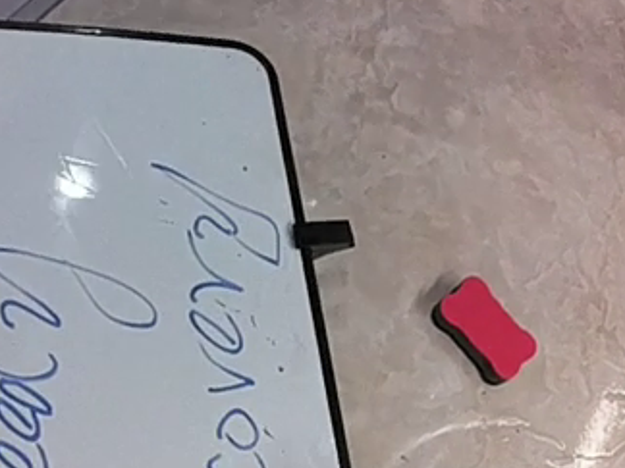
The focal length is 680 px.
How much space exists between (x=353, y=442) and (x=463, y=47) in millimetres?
337

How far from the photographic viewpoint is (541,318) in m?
0.463

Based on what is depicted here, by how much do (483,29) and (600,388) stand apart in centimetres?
31.7

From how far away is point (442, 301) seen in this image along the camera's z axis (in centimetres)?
43.6

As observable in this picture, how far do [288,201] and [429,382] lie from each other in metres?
0.149

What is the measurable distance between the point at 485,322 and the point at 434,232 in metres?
0.078

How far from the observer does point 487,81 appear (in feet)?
1.782

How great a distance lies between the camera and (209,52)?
0.420 m

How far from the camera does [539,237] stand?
1.606 feet

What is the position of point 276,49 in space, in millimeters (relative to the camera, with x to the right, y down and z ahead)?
(-27, -144, 519)

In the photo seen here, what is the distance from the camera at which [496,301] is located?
441 mm

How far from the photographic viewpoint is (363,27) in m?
0.543

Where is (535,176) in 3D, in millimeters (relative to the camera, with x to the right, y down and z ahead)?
(174, -43, 512)

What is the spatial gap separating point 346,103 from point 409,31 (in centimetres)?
9.9

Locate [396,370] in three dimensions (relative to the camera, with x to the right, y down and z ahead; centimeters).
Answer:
(5.4, 8.8, 43.1)

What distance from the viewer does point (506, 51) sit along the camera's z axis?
0.561m

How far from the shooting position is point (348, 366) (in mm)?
426
